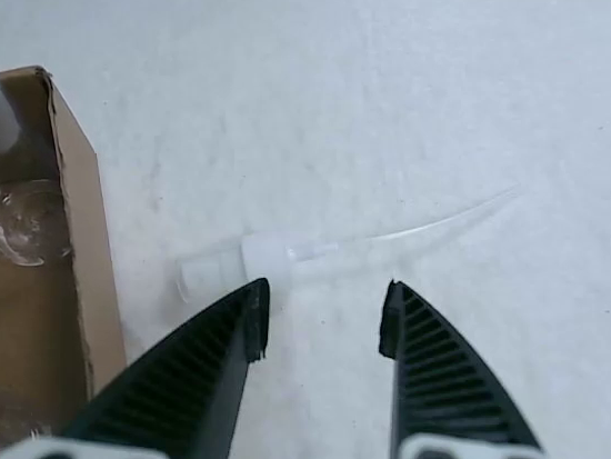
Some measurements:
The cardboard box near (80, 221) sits 16.9 cm from the camera.
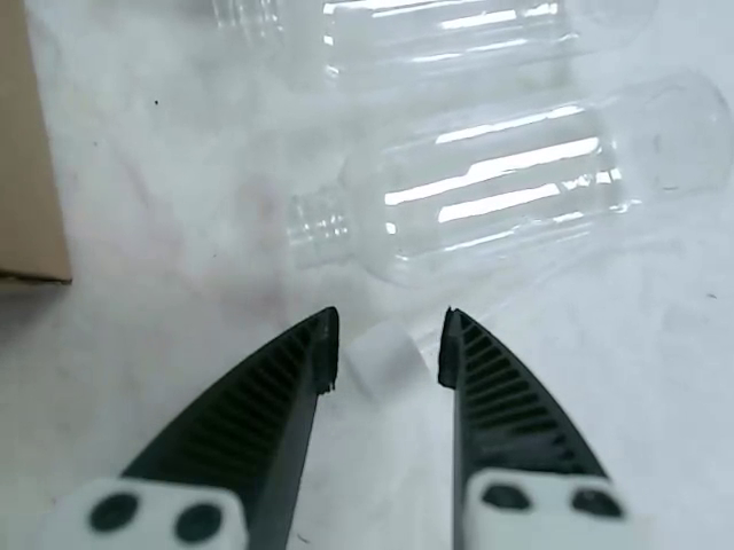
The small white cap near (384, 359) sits 15.5 cm from the camera.
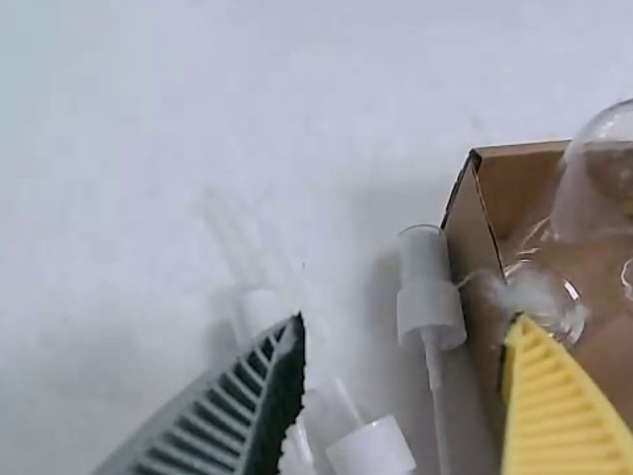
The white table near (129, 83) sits 26.8 cm from the camera.
